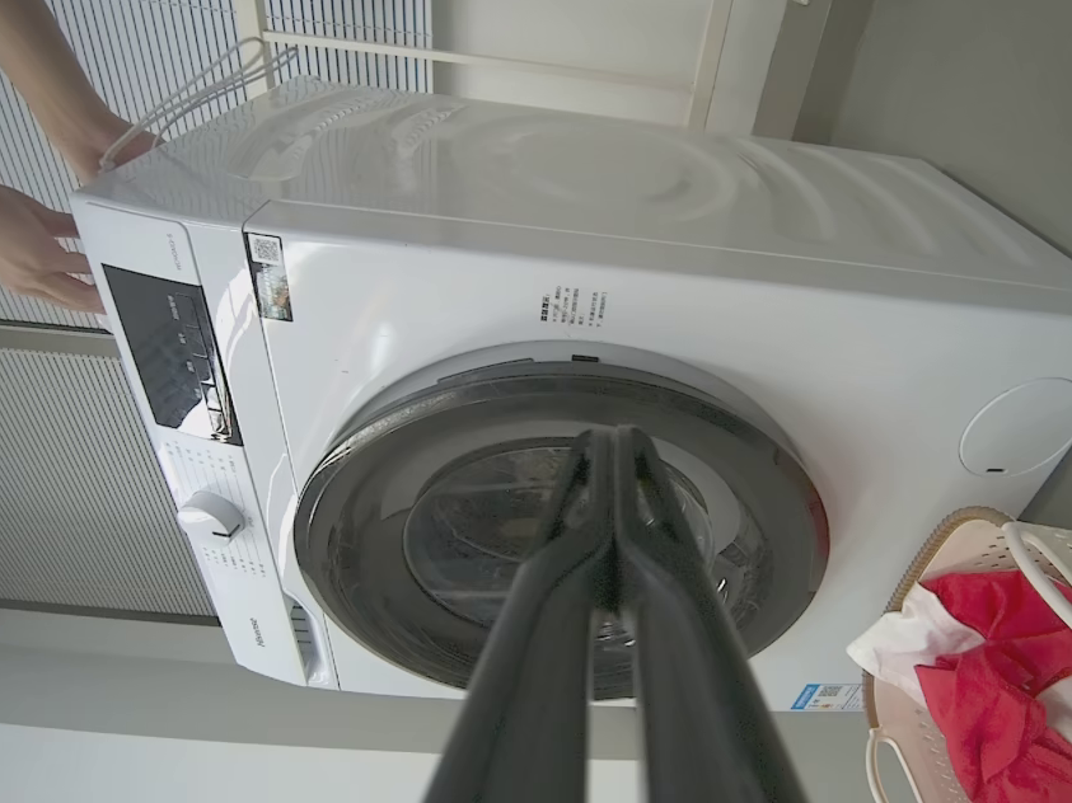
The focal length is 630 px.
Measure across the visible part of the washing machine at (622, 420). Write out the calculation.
Real size ≈ 78.8 cm
Edge pixels: (123, 361), (1049, 471)
Apparent size = sqrt((1049 - 123)^2 + (471 - 361)^2) = 933 px
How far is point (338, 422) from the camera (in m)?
0.519
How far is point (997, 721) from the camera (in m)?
0.482
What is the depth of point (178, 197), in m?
0.461
